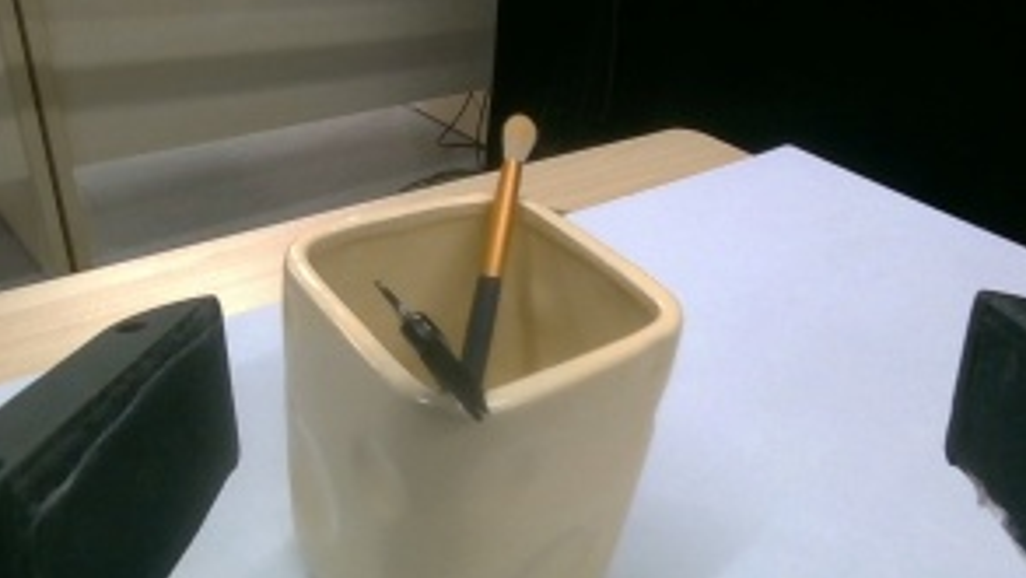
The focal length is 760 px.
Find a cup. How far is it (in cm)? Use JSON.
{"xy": [460, 509], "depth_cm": 16.4}
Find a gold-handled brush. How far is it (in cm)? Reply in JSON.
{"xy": [516, 124], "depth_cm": 22.7}
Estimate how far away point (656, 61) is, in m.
1.392
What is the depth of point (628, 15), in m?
1.417
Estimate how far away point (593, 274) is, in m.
0.213
